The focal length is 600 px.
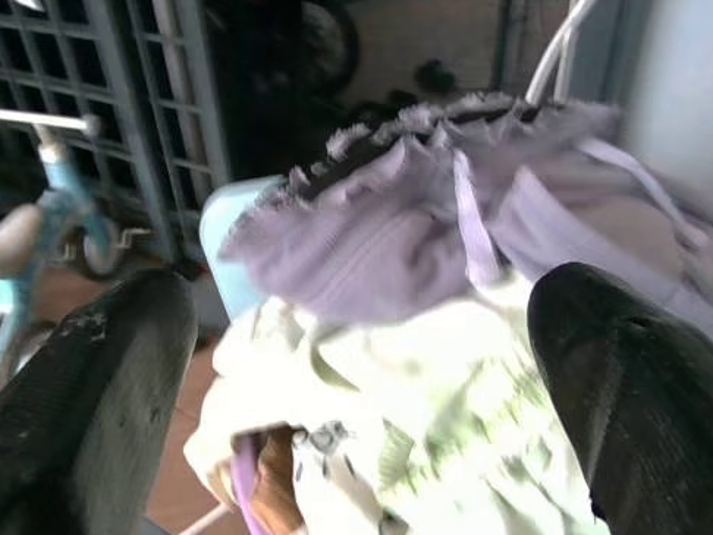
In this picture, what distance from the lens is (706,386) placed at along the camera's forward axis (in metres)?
0.065

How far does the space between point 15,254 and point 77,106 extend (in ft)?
1.079

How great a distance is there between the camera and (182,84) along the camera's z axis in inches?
40.18

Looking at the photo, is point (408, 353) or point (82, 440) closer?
point (82, 440)

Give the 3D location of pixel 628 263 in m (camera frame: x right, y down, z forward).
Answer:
(0.104, -0.002, 0.230)

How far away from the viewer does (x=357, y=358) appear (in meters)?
0.276

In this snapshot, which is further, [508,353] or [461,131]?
[461,131]

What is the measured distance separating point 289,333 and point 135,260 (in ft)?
3.277

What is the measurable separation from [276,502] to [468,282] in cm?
14.6

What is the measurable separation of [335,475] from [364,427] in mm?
25

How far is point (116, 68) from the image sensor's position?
3.356 feet

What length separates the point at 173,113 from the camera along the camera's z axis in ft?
3.493

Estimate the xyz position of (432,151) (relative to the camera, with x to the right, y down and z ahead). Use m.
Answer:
(0.036, -0.055, 0.281)

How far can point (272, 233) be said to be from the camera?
0.274 meters

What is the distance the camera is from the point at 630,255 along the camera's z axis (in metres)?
0.228

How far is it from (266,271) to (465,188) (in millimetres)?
100

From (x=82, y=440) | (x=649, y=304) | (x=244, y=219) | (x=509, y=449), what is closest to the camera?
(x=82, y=440)

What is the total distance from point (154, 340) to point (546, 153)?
25.5 cm

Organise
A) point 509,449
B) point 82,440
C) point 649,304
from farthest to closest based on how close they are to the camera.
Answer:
1. point 509,449
2. point 649,304
3. point 82,440

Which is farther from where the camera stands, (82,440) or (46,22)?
(46,22)

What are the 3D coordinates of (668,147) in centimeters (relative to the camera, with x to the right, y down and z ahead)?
(40.3, -15.6, 77.8)

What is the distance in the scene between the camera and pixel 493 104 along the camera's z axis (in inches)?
12.72

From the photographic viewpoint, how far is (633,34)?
0.715 metres
